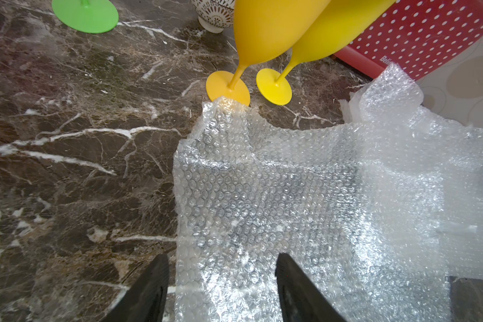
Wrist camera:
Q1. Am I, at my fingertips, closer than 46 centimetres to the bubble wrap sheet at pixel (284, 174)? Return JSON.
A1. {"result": true}

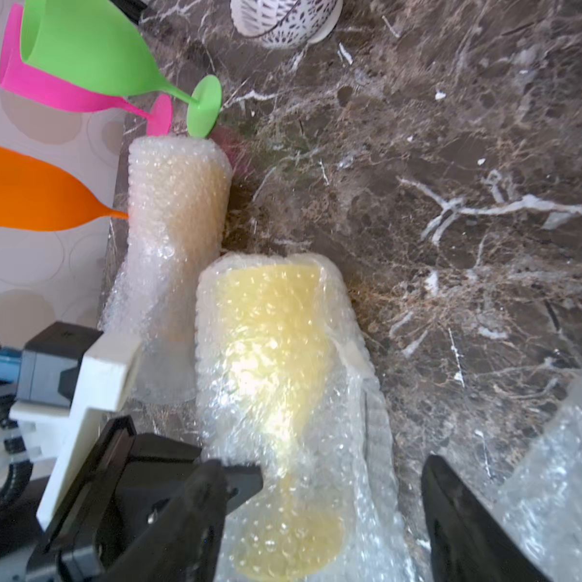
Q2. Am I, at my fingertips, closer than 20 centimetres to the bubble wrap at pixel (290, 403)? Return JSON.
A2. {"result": true}

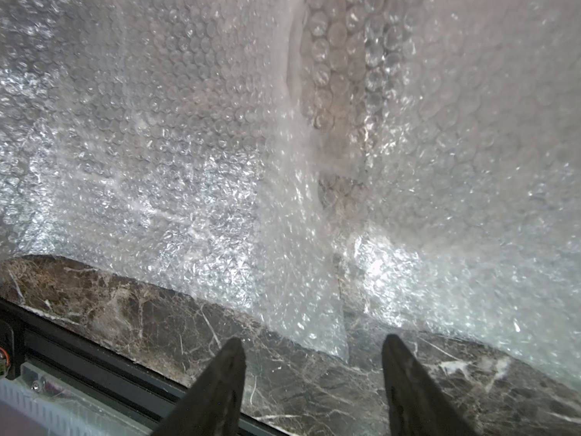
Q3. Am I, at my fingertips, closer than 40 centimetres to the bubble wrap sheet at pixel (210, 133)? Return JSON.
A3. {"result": true}

